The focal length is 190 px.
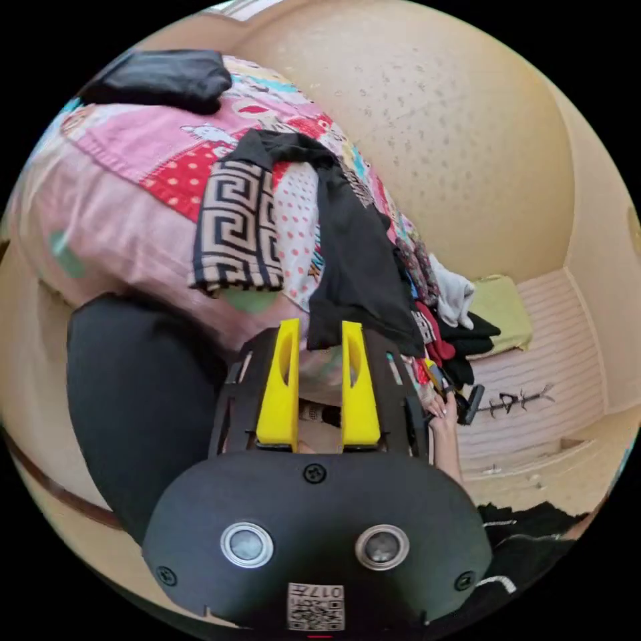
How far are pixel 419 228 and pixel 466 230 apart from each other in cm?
49.7

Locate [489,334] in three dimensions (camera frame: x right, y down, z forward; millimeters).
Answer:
(775, 38, 676)

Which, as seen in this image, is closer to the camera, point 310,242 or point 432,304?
point 310,242

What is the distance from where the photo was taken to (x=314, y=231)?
0.268 meters

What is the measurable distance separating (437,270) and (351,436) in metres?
0.963

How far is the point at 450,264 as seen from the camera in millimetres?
1752

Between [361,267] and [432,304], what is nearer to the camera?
[361,267]

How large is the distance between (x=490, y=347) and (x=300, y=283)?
94.4cm

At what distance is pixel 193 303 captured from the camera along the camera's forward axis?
14.7cm

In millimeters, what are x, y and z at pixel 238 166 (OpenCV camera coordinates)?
(-89, -168, 144)

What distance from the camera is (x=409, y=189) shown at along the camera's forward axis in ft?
4.045

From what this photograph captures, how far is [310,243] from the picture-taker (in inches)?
9.97

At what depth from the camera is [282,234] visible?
21.4 centimetres

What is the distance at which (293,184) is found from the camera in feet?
0.848

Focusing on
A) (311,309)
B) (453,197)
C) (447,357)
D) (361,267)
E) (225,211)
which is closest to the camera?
(225,211)

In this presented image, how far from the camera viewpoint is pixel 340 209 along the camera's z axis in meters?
0.365

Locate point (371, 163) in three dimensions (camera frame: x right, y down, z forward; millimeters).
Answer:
(383, -1273, 1124)

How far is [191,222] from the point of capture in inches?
5.02

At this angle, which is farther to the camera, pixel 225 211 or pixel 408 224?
pixel 408 224

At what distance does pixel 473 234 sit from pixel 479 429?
2174 mm

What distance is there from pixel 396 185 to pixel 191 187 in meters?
1.687

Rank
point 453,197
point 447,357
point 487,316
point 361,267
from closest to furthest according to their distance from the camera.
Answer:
1. point 361,267
2. point 447,357
3. point 453,197
4. point 487,316

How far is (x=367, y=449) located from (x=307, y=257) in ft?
0.759
